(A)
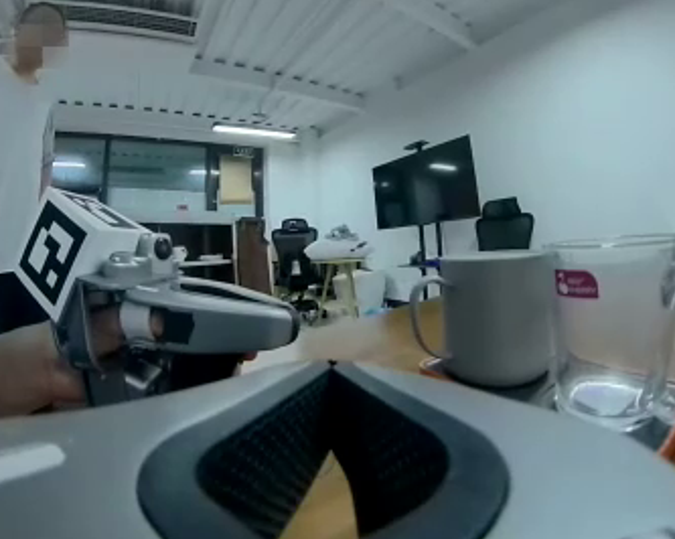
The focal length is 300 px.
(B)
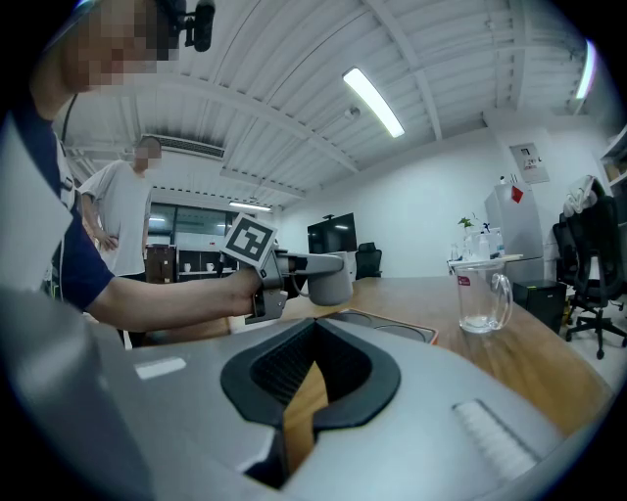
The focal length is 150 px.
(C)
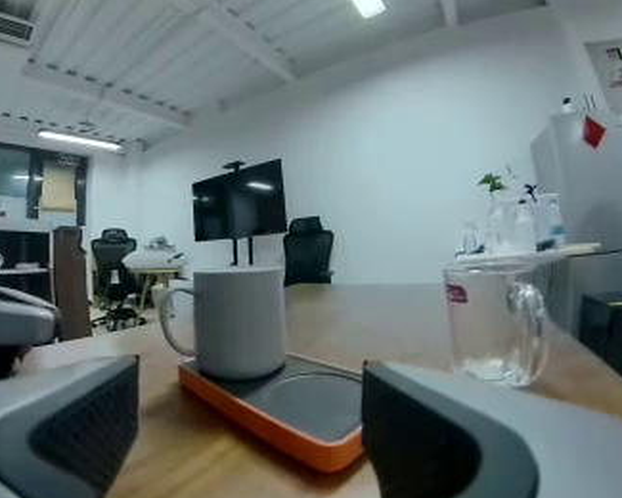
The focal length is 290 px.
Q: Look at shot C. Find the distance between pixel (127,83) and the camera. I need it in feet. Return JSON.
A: {"answer_ft": 9}
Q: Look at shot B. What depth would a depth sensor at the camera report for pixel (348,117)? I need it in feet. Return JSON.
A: {"answer_ft": 5}
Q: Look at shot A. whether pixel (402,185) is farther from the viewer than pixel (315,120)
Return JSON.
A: {"answer": false}
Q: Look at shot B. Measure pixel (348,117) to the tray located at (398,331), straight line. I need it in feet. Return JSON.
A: {"answer_ft": 7}
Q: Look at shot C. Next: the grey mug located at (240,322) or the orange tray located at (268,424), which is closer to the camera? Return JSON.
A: {"answer": "orange tray"}
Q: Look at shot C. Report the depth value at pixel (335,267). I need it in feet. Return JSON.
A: {"answer_ft": 9}
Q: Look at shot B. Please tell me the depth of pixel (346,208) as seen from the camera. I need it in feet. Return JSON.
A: {"answer_ft": 10}
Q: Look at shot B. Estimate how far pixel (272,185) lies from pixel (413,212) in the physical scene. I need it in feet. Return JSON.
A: {"answer_ft": 11}
